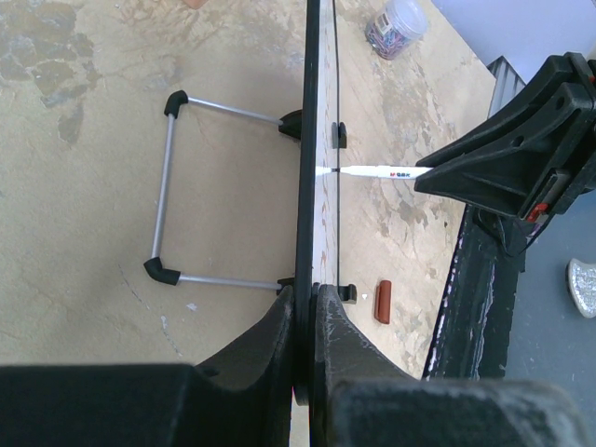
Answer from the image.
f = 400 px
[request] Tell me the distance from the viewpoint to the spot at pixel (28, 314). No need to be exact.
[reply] 25 cm
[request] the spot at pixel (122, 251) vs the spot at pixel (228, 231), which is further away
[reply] the spot at pixel (228, 231)
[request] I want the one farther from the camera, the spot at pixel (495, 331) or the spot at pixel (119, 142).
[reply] the spot at pixel (495, 331)
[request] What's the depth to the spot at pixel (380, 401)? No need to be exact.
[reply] 3 cm
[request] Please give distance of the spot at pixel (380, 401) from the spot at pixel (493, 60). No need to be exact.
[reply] 84 cm
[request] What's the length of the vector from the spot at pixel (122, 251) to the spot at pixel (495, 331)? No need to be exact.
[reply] 41 cm
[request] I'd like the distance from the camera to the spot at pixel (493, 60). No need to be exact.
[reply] 72 cm
